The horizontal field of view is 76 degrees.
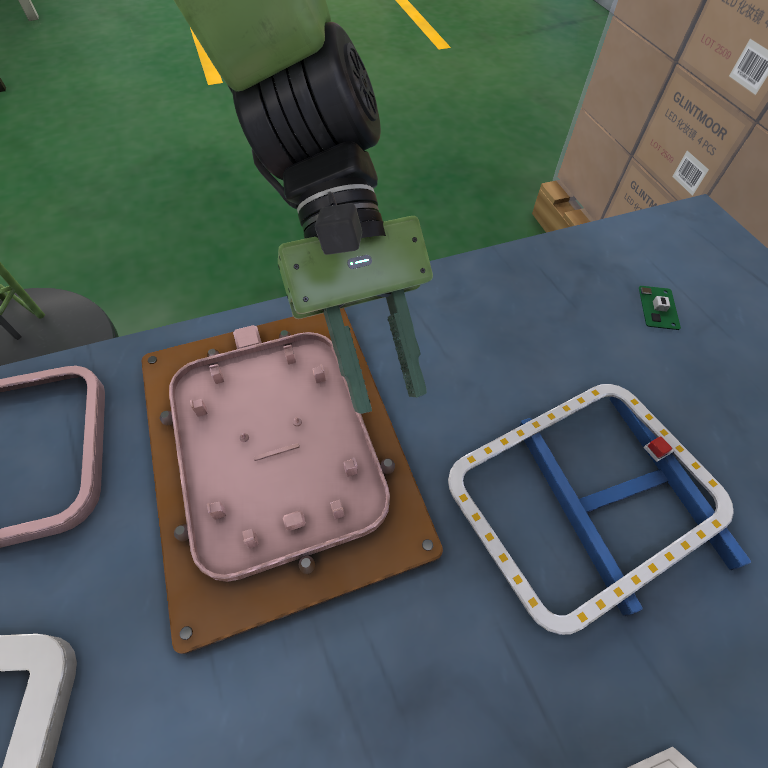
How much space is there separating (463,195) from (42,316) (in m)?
1.470

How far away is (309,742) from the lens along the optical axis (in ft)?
1.072

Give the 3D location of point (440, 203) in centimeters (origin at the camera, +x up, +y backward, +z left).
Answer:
(69.6, -189.1, -21.8)

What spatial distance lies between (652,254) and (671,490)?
305 mm

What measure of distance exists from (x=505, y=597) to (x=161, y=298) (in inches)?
60.73

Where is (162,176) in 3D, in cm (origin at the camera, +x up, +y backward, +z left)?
(82.8, -195.9, 88.4)

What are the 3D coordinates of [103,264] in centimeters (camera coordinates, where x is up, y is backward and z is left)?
(41.1, -168.6, 96.4)

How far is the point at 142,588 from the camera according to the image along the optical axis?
377mm

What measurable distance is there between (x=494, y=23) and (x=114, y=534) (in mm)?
3308

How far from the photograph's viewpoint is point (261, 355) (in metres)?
0.485

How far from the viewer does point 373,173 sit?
0.389 m

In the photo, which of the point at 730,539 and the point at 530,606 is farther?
the point at 730,539

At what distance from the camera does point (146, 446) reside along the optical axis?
0.442 metres

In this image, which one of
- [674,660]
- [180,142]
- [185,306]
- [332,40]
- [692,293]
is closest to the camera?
[332,40]

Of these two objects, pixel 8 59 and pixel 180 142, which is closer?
pixel 180 142

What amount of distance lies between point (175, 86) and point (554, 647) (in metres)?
2.788

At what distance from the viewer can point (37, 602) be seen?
14.61 inches

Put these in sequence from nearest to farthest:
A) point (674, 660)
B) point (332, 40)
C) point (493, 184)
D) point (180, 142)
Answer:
1. point (332, 40)
2. point (674, 660)
3. point (493, 184)
4. point (180, 142)

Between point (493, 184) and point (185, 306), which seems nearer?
point (185, 306)

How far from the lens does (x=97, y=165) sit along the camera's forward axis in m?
1.992

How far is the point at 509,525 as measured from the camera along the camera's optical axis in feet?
1.339

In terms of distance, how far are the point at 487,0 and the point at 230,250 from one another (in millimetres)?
2473

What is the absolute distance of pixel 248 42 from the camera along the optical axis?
31.9 cm
